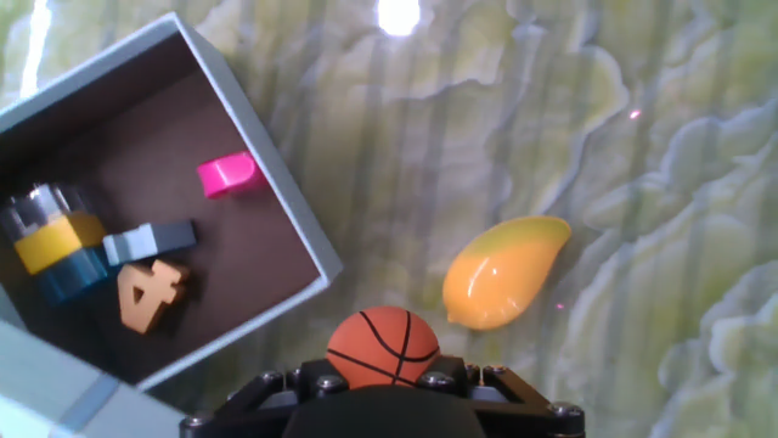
Width-wise, the yellow-orange mango at <501, 274> comes in at 45 millimeters.
The span of the yellow-orange mango at <501, 274> along its longest direction is 69 millimeters.
The depth of the yellow-and-teal cylinder at <55, 248> is 293 millimeters.
